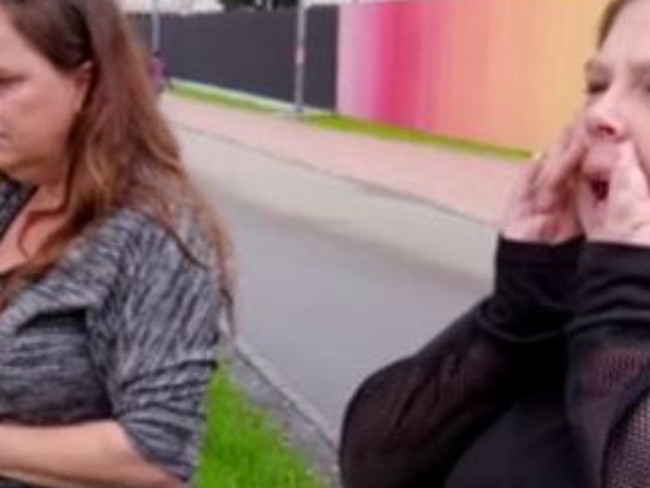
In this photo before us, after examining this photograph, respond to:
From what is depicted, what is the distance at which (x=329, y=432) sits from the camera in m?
5.71

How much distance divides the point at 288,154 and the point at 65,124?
1786cm

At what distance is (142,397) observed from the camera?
1.71 metres

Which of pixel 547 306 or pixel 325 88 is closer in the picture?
pixel 547 306

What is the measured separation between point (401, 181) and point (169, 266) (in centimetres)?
1408

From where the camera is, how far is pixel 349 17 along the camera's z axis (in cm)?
2922

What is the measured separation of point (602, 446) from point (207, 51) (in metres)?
43.8

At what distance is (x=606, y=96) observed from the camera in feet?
4.04

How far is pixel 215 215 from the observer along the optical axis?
76.1 inches

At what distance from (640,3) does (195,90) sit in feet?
135

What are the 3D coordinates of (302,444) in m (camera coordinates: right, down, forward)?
(-0.10, 0.90, 5.49)

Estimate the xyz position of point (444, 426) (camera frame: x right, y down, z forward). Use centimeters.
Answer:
(14, 21, 142)

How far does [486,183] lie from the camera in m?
15.4

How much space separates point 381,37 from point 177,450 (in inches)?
1003

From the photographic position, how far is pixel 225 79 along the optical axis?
136 feet

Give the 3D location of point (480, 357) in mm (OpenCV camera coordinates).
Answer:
(179, 130, 1402)

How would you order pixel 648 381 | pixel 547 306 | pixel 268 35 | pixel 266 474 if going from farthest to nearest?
pixel 268 35 > pixel 266 474 > pixel 547 306 > pixel 648 381

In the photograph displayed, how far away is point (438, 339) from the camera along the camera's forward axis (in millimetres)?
1466

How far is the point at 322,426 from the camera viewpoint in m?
5.78

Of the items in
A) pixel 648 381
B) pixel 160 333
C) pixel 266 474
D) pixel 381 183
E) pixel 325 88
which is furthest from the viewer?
pixel 325 88

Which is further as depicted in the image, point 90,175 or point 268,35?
point 268,35

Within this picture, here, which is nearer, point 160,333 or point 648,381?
point 648,381

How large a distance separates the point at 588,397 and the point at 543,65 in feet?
61.3
